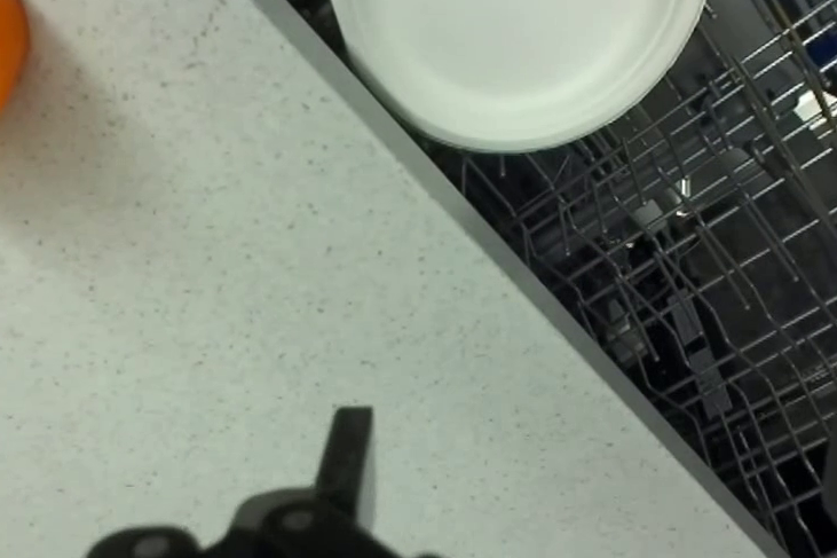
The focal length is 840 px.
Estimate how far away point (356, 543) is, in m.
0.110
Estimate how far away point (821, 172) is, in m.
0.640
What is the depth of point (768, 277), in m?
0.702
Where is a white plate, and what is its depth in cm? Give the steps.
Location: (516, 18)
Edges: (344, 34), (689, 34)
Size in pixels = 689 - 344 = 345 px
Actual size: about 12.3 cm
Distance = focal length * actual size / size in pixels = 840 * 12.3 / 345 = 29.9 cm
